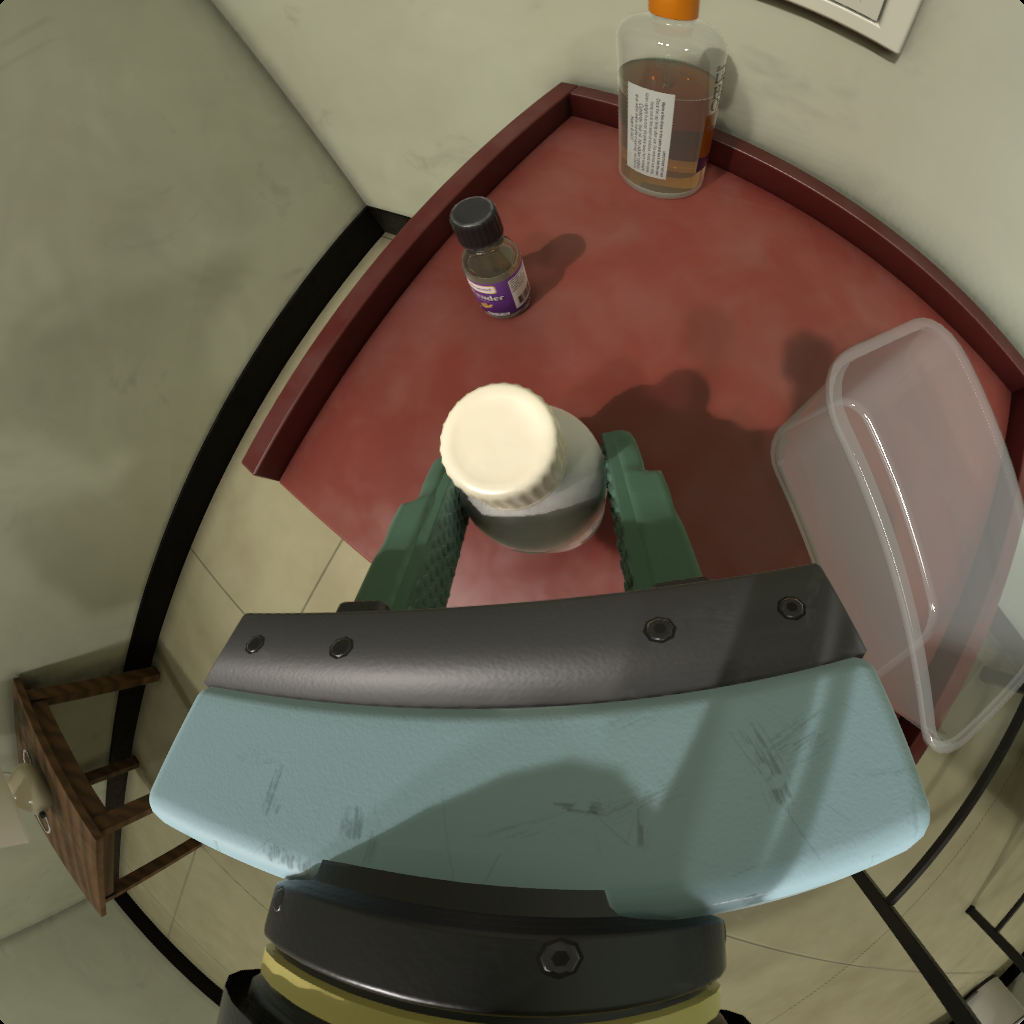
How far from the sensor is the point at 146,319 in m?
0.451

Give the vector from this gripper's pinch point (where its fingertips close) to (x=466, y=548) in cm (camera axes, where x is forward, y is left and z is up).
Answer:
(8.9, 3.3, -3.6)

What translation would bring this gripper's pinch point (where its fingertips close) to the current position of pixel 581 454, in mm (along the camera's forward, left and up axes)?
(-30, -12, 1)

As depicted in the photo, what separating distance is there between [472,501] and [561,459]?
0.129 feet

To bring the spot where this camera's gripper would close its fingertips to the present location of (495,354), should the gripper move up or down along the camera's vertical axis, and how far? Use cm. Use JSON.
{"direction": "up", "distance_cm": 7.8}

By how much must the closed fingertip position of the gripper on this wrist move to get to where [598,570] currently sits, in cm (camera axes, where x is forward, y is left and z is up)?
(7.5, -3.8, -4.7)

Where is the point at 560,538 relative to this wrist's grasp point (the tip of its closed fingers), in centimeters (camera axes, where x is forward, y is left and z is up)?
(-2.2, -0.6, -2.4)

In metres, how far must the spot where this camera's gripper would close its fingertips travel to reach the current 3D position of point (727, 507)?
0.127

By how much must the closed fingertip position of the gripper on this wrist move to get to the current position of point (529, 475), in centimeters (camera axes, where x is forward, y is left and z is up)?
(-6.3, 0.4, -0.8)

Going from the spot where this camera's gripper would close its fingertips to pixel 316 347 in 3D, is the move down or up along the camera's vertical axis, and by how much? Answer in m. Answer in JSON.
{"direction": "up", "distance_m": 0.089}

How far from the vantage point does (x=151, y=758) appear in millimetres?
789

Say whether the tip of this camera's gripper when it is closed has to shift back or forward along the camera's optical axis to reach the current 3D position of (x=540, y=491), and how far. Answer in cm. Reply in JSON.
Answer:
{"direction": "back", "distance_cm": 5.4}

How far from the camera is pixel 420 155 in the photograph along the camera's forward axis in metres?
0.449

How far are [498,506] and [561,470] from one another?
1.7 centimetres

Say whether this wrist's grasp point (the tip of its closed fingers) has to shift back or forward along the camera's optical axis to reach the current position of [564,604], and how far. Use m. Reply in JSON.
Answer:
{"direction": "back", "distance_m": 0.086}

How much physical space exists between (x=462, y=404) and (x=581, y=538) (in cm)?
7.6

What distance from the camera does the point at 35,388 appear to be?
1.066ft

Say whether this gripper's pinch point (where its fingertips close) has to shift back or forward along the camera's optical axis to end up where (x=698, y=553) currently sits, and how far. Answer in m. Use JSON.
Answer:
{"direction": "forward", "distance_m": 0.066}

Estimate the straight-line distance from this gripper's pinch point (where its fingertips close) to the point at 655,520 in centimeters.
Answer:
6.3

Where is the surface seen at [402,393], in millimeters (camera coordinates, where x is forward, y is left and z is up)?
(257, 68, 73)
